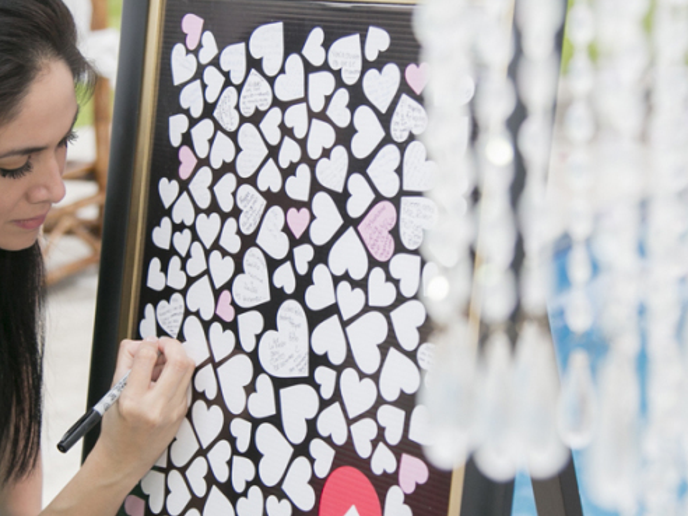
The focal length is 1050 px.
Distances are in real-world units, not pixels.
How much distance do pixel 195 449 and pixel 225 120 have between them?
401mm

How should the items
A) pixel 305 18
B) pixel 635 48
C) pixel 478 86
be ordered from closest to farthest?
pixel 635 48 → pixel 478 86 → pixel 305 18

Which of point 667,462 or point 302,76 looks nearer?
point 667,462

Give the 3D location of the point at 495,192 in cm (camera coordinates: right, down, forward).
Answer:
(10, -5, 72)

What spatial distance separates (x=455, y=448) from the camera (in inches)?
28.6

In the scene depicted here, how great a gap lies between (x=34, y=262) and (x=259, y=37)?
541mm

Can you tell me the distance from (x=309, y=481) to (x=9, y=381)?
1.94ft

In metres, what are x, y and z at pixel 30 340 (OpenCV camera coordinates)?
(-0.45, 0.12, 1.56)

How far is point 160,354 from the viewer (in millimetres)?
1327

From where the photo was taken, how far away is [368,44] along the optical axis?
42.9 inches

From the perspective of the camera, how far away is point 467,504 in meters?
0.98

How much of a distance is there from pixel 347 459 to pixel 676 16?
62 centimetres

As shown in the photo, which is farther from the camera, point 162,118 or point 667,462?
point 162,118

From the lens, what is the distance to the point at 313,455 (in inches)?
45.5

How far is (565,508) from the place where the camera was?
3.59 ft

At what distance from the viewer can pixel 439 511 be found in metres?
1.01

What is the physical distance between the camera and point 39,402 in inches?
62.5

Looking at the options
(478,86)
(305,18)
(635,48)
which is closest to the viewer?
(635,48)

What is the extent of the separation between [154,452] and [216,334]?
0.17 metres

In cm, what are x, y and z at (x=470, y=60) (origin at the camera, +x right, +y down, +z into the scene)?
(10, -15, 79)

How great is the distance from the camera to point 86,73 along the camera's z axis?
4.91 feet

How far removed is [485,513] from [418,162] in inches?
13.6

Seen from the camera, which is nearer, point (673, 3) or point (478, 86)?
point (673, 3)
